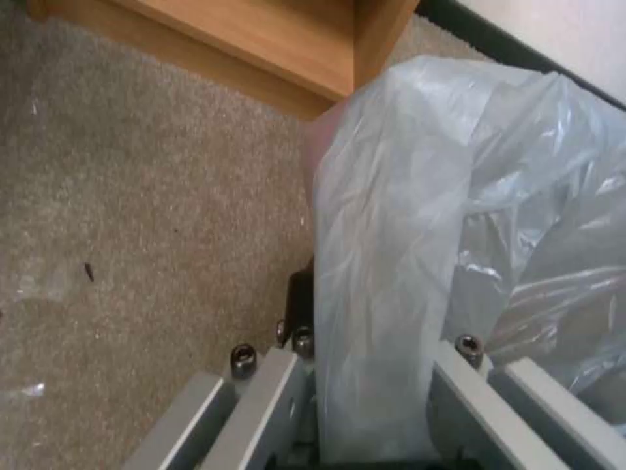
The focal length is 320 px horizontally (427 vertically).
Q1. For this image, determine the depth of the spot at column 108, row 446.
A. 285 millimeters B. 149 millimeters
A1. A

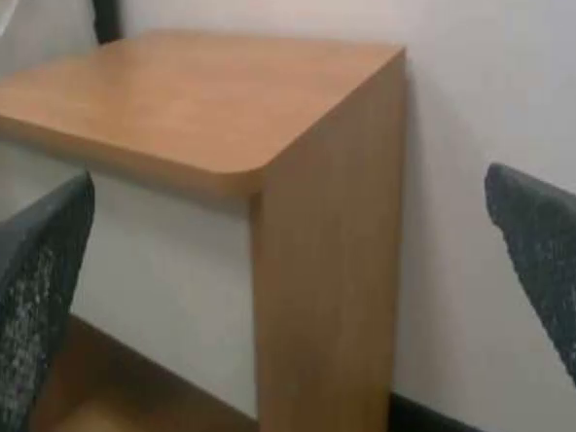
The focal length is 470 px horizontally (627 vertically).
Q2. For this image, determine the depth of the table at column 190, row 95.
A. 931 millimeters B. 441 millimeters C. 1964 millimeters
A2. B

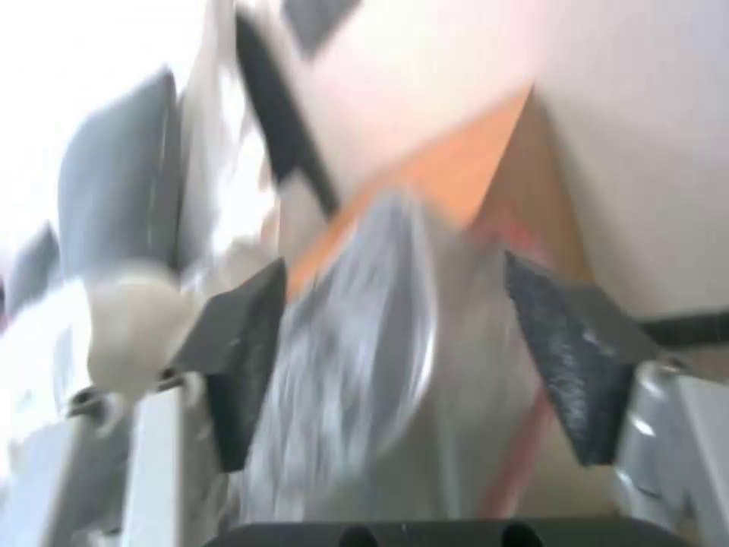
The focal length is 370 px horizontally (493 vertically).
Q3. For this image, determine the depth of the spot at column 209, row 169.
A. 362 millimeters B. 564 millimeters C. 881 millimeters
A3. B

